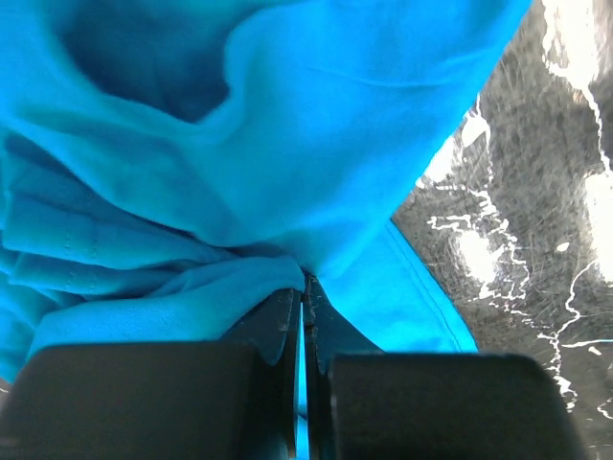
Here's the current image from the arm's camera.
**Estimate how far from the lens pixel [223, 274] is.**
0.122 metres.

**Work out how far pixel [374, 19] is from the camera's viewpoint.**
0.099 metres.

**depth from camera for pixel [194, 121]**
0.107 metres.

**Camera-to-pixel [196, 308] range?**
0.116 metres.

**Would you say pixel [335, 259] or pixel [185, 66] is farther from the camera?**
Pixel [335, 259].

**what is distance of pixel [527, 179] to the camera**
0.137 metres.

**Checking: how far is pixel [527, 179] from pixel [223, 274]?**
0.115 metres.

